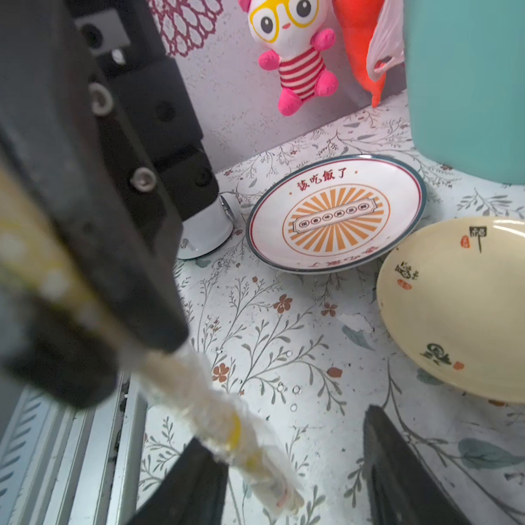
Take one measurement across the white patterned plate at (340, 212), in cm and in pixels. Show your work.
Physical size ≈ 19.5 cm
Edge pixels: (248, 240), (425, 188)
Size in pixels = √((425 - 248)² + (240 - 188)²) = 184 px
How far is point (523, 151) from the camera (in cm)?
27.4
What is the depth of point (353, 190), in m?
0.37
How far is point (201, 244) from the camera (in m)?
0.36
